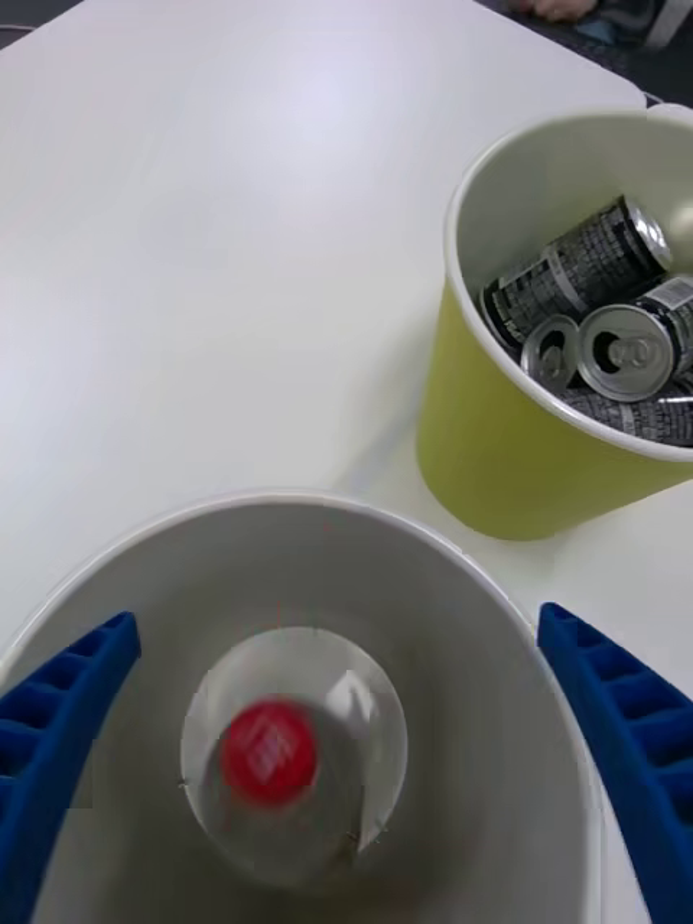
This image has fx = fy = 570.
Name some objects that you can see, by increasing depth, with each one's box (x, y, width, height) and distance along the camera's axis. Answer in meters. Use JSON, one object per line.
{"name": "white bucket", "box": [3, 494, 598, 430], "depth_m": 0.237}
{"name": "black aluminum can", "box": [560, 374, 133, 74], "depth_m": 0.286}
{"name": "black aluminum can", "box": [578, 274, 115, 127], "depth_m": 0.294}
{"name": "yellow green bucket", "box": [417, 107, 276, 433], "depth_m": 0.303}
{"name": "black aluminum can", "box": [478, 196, 193, 158], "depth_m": 0.327}
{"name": "clear plastic bottle", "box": [182, 627, 225, 262], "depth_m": 0.371}

